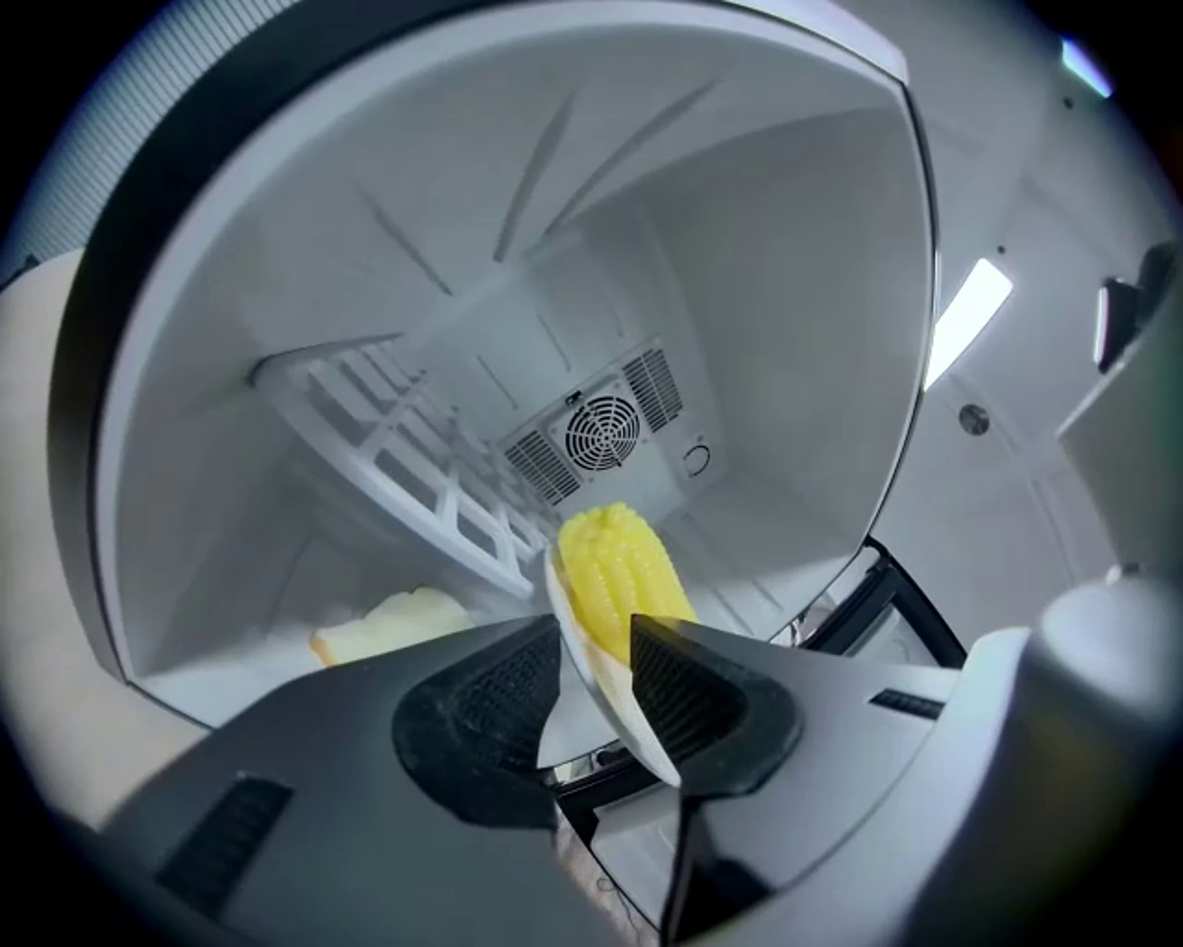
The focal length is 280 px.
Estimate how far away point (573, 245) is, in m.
0.179
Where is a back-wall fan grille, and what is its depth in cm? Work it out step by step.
Position in the image: (605, 439)
Endpoints: (584, 470), (619, 399)
Apparent size = √((619 - 584)² + (470 - 399)²) = 79 px
Real size ≈ 8.0 cm
Depth = focal length × real size / apparent size = 280 × 8.0 / 79 = 28.4 cm
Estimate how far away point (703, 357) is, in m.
0.269
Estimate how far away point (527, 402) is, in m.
0.235
